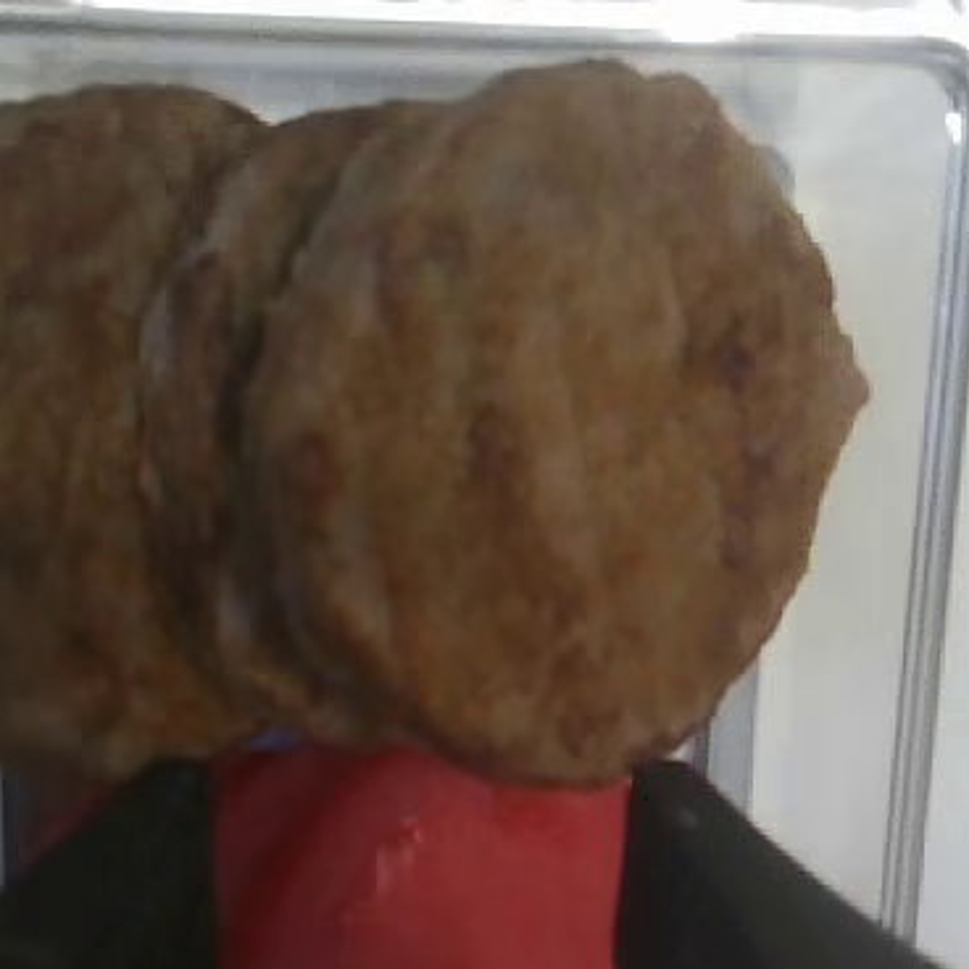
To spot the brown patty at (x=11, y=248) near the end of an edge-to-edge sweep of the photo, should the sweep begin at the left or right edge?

right

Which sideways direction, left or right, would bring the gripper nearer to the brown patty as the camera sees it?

left

